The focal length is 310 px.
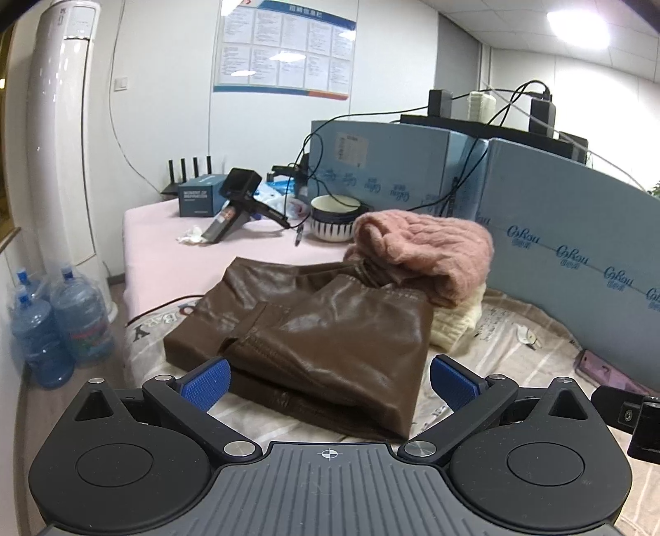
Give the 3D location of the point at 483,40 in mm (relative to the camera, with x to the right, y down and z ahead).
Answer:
(1961, -3145, 2677)

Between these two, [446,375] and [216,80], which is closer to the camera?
[446,375]

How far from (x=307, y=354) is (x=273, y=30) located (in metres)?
2.314

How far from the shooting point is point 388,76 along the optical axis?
7.660 feet

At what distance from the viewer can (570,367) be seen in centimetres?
32.6

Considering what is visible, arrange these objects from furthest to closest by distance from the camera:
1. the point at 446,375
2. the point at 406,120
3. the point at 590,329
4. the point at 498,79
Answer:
the point at 498,79, the point at 406,120, the point at 590,329, the point at 446,375

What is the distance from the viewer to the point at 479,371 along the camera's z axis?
1.017ft

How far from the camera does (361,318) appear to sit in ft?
1.107

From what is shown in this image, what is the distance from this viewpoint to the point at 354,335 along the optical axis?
0.311m

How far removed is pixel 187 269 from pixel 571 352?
66.0 cm

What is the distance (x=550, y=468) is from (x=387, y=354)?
24.7cm

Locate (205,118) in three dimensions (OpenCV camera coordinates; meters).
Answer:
(-0.814, -1.062, 1.664)

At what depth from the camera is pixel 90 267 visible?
1.229m

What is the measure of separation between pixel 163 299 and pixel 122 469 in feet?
1.420

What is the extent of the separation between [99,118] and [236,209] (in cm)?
151.9

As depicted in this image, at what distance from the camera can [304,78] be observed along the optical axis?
1.936 m

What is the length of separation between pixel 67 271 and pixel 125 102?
1059 millimetres

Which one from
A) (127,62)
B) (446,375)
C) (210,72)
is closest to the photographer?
(446,375)

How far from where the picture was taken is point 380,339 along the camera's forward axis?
0.308 m

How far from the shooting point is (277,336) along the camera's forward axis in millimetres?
278

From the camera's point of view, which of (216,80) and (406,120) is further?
(216,80)

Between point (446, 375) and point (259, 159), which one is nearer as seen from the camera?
point (446, 375)

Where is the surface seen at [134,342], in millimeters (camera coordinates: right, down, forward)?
(-247, 73, 323)
